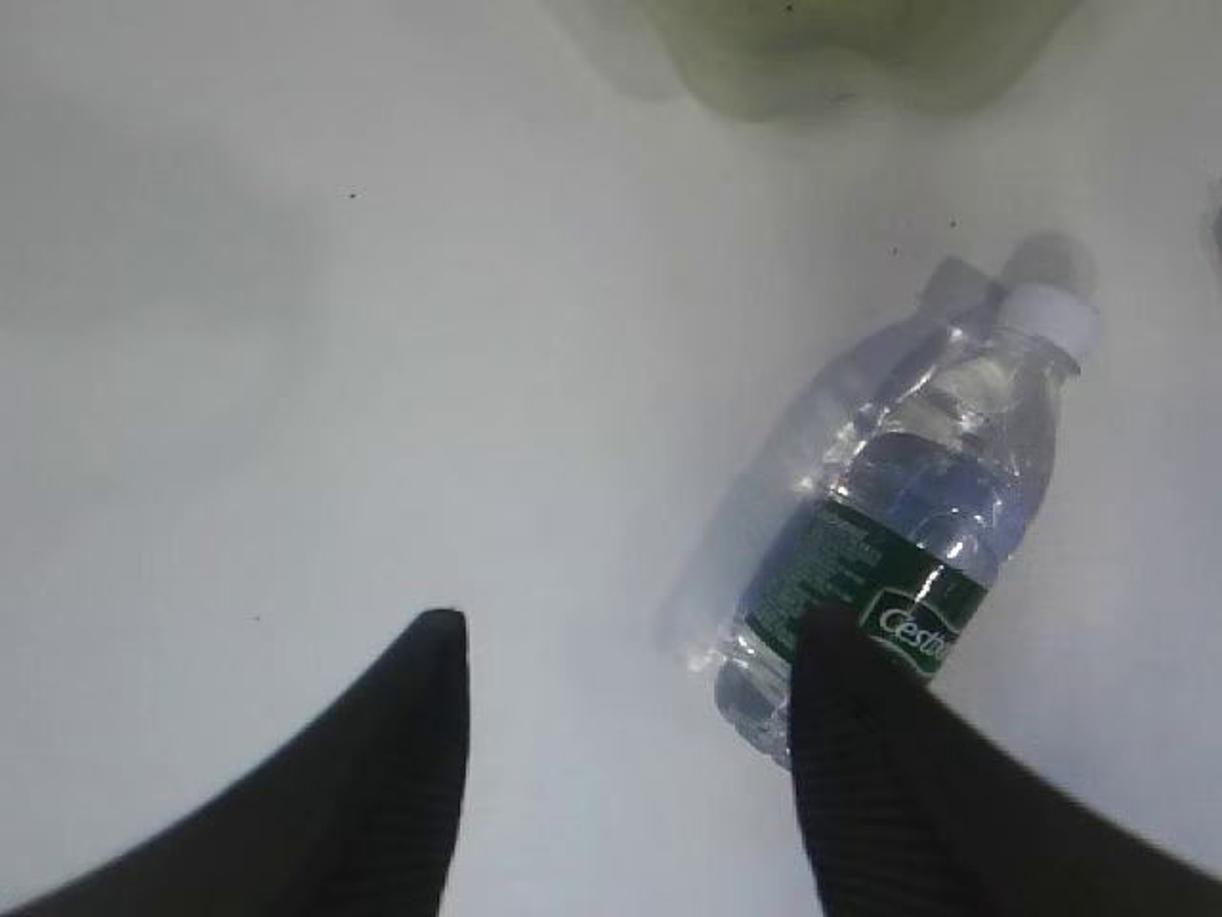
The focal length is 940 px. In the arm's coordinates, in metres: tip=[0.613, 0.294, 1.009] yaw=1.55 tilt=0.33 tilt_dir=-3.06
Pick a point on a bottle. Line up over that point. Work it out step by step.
Bottle: pixel (917, 554)
Where the gripper would land: (641, 487)
Offset right in the picture ≈ 0.086 m
Offset up in the picture ≈ -0.014 m
Picture right, in the arm's axes = (cos(yaw), sin(yaw)) = (cos(1.55), sin(1.55)) = (0.021, 1.000)
Picture up, in the arm's axes = (-sin(yaw), cos(yaw)) = (-1.000, 0.021)
Move = offset right · picture right + offset up · picture up = 0.086 · (0.021, 1.000) + (-0.014) · (-1.000, 0.021) = (0.016, 0.086) m
Goal = tip + move = (0.613, 0.294) + (0.016, 0.086) = (0.629, 0.380) m
Length of the move = √(0.016² + 0.086²) = 0.087 m
Lined up before moving (within 0.02 m)? 0.087 ≥ 0.02, so no
